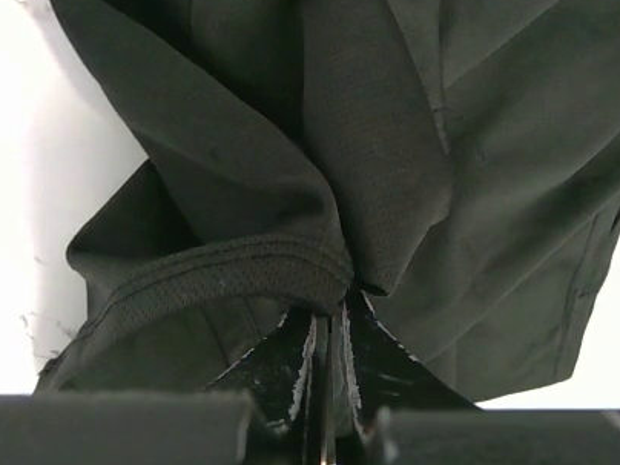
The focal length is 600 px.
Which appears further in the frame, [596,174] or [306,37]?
[596,174]

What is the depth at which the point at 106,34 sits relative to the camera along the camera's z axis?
0.16 meters

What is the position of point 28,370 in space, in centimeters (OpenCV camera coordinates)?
(-9.4, 4.6, 20.6)

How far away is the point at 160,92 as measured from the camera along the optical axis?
0.516ft

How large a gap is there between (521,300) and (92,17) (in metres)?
0.22

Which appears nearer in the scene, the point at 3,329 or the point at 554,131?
the point at 3,329

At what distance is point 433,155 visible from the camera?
0.15m

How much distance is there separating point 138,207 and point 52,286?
41mm

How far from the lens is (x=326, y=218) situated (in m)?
0.14

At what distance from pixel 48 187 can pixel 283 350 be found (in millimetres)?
117

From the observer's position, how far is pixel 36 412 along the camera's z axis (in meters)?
0.04

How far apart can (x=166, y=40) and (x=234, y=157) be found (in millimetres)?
43

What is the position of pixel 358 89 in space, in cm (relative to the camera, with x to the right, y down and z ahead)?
(1.2, -3.5, 14.8)

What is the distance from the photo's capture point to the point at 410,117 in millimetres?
148

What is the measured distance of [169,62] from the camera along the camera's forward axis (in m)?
0.16

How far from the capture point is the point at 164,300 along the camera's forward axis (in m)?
0.12

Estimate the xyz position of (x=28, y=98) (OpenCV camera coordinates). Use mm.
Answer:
(-79, -38, 170)

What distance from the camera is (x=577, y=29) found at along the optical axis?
8.75 inches

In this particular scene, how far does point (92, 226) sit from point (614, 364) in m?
0.30

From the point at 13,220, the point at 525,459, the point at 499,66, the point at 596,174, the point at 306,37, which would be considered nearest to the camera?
the point at 525,459

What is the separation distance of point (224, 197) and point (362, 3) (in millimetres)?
62

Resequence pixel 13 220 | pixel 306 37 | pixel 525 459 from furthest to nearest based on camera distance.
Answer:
1. pixel 13 220
2. pixel 306 37
3. pixel 525 459

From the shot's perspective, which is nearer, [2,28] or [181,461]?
[181,461]
